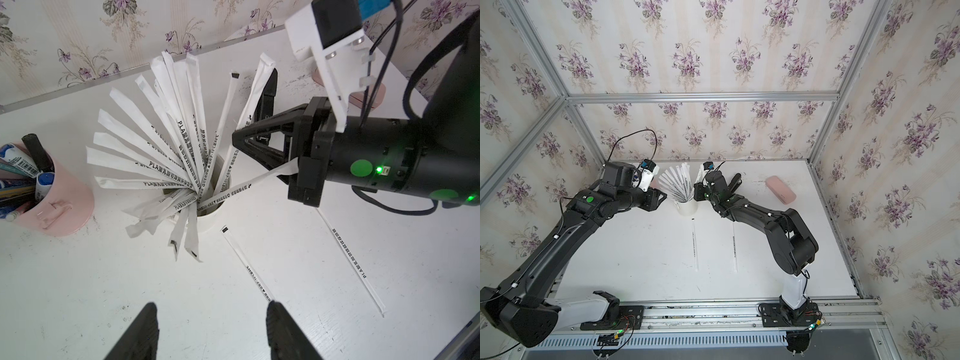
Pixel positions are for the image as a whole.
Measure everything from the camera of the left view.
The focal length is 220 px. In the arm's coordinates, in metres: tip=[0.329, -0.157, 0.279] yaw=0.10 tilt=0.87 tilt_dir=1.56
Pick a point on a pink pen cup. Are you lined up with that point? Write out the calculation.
Pink pen cup: at (63, 201)
Spot straight below the gripper: (197, 293)
Offset right in the picture ≈ -0.180 m
Offset up in the picture ≈ 0.108 m
Picture right, in the arm's axes = (cos(yaw), sin(yaw)) = (cos(0.10), sin(0.10)) = (0.995, 0.100)
Picture up, in the arm's axes = (-sin(yaw), cos(yaw)) = (-0.100, 0.995)
Move = offset right * picture right + offset up * picture up = -0.180 * (0.995, 0.100) + 0.108 * (-0.100, 0.995) = (-0.190, 0.089) m
Target = tip + move = (0.329, -0.157) + (-0.190, 0.089) = (0.139, -0.068) m
Length of the move = sqrt((-0.190)^2 + 0.089^2) = 0.210 m
Lined up (within 0.02 m)? 0.210 >= 0.02, so no
